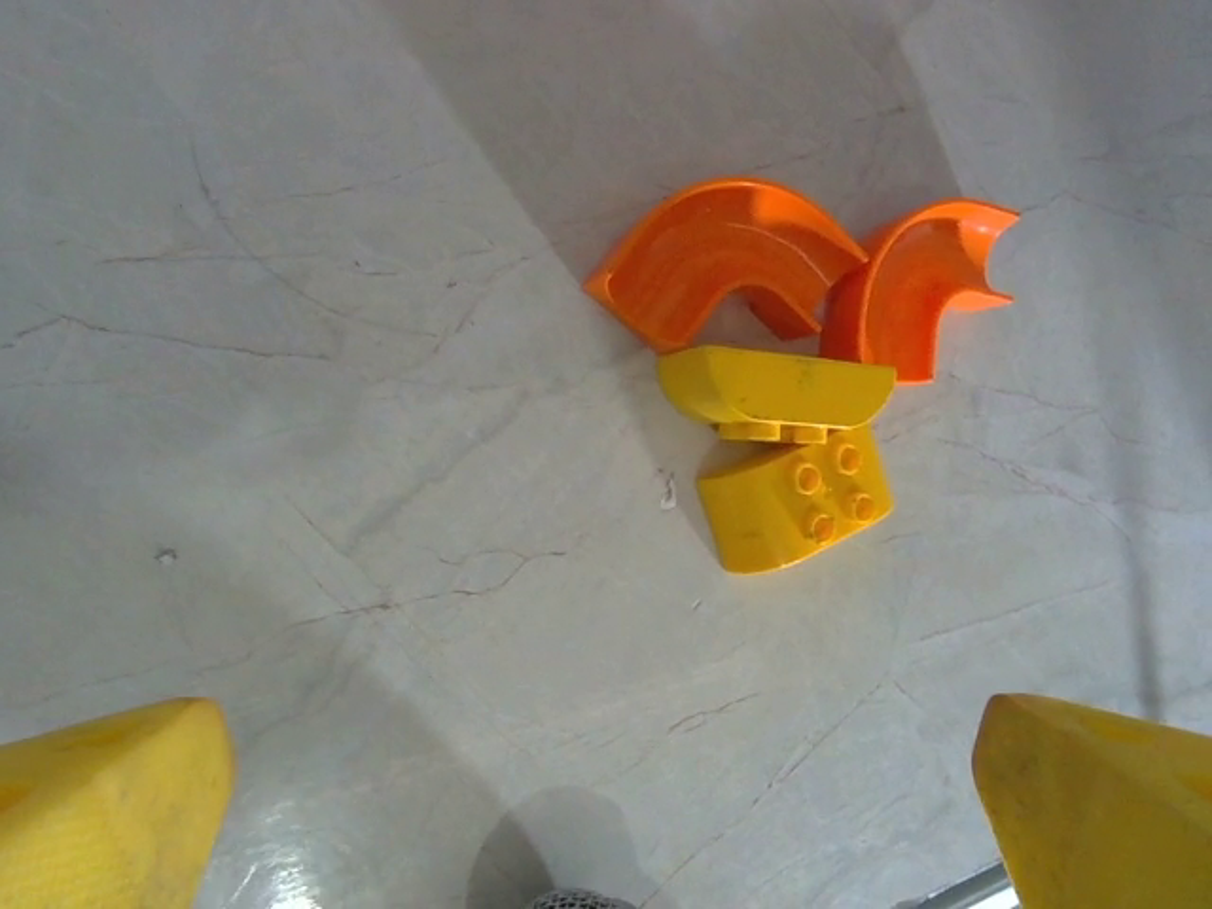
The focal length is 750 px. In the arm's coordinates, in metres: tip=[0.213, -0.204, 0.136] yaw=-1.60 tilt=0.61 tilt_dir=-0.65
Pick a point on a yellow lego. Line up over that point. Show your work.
Yellow lego: at (788, 502)
Going straight down, the gripper lands at: (434, 601)
Gap right in the image: about 0.100 m
Gap up in the image: about 0.025 m
Image right, in the arm's axes = (cos(yaw), sin(yaw)) = (cos(-1.60), sin(-1.60)) = (-0.029, -1.000)
Image up, in the arm's axes = (-sin(yaw), cos(yaw)) = (1.000, -0.029)
Move = gap right * image right + gap up * image up = 0.100 * (-0.029, -1.000) + 0.025 * (1.000, -0.029) = (0.022, -0.101) m
Goal = tip + move = (0.213, -0.204) + (0.022, -0.101) = (0.235, -0.305) m
Distance to move = sqrt(0.022^2 + (-0.101)^2) = 0.103 m
Lined up already (within 0.02 m)? 0.103 >= 0.02, so no
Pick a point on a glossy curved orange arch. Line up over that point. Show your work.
Glossy curved orange arch: at (747, 235)
Going straight down, the gripper lands at: (434, 601)
Gap right in the image: about 0.089 m
Gap up in the image: about 0.104 m
Image right, in the arm's axes = (cos(yaw), sin(yaw)) = (cos(-1.60), sin(-1.60)) = (-0.029, -1.000)
Image up, in the arm's axes = (-sin(yaw), cos(yaw)) = (1.000, -0.029)
Move = gap right * image right + gap up * image up = 0.089 * (-0.029, -1.000) + 0.104 * (1.000, -0.029) = (0.101, -0.092) m
Goal = tip + move = (0.213, -0.204) + (0.101, -0.092) = (0.314, -0.296) m
Distance to move = sqrt(0.101^2 + (-0.092)^2) = 0.137 m
Lined up already (within 0.02 m)? 0.137 >= 0.02, so no
